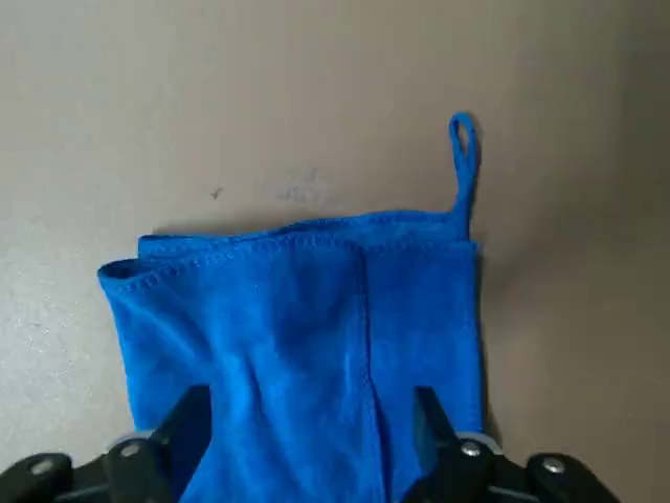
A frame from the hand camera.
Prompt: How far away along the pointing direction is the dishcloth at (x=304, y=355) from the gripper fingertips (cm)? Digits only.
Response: 3.3

